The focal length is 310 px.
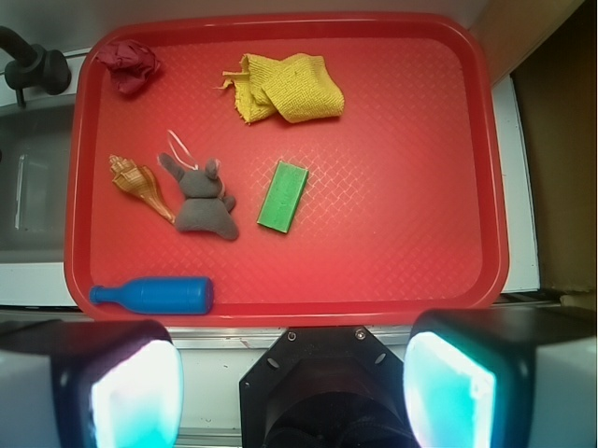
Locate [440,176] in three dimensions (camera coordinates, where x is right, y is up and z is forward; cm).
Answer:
(15.3, 5.1, 29.7)

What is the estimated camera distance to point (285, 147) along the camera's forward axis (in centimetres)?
30.3

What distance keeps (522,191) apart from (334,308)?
0.737ft

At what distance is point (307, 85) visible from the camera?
280 millimetres

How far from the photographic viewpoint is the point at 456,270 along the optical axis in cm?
28.8

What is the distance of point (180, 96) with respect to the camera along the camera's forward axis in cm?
31.1

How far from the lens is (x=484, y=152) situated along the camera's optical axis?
11.45 inches

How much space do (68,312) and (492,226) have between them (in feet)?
1.412

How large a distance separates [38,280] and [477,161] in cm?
46.7

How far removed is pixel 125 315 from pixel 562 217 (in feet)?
1.382

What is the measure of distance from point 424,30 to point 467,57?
5.3cm

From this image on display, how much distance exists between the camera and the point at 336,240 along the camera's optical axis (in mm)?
293

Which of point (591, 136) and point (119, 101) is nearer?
point (591, 136)

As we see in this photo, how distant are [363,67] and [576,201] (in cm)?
23.6

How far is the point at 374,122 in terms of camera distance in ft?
0.995

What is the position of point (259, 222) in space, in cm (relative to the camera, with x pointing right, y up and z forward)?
(-2.3, 0.5, 28.5)

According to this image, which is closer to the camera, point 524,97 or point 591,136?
point 591,136

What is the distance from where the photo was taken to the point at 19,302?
0.305 m

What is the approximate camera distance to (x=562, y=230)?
0.268 metres

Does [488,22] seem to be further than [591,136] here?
Yes

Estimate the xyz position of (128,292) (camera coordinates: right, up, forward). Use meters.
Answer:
(-0.139, -0.057, 0.271)
